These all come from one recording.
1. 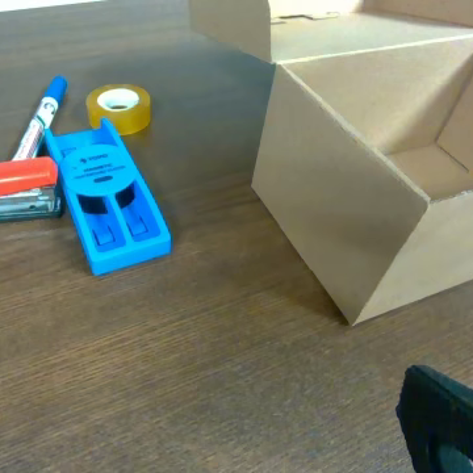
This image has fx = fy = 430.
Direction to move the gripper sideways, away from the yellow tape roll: right.
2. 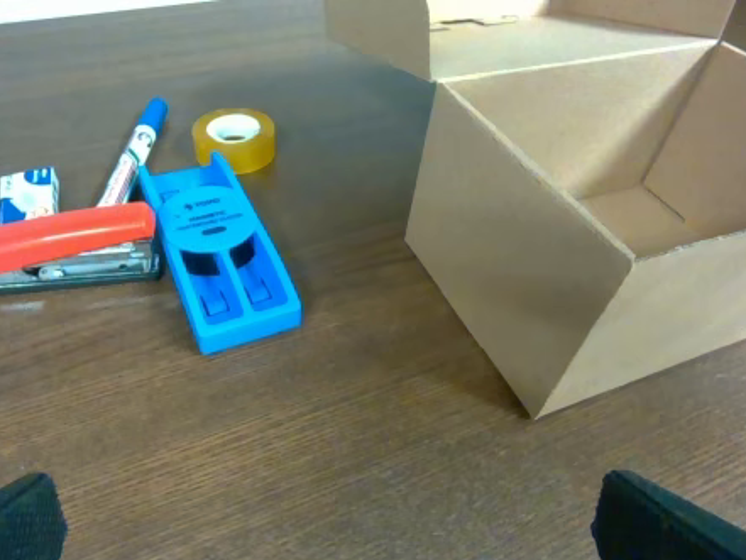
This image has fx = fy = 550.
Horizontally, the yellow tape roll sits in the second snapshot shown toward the left.
